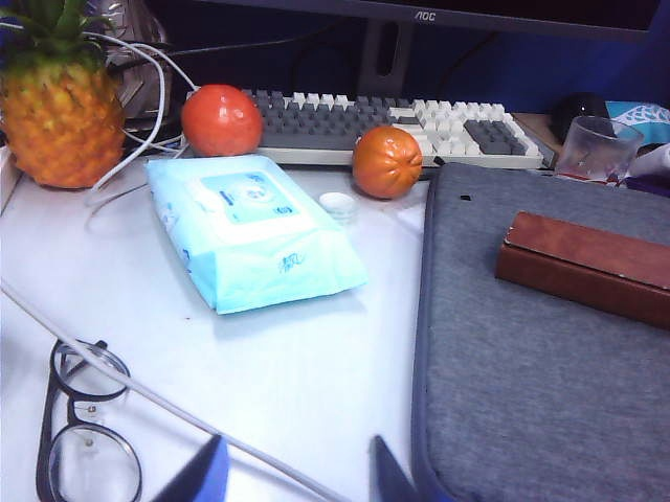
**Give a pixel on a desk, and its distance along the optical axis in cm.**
<273, 366>, 30.8 centimeters

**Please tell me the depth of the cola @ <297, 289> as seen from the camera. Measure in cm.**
Not in this picture.

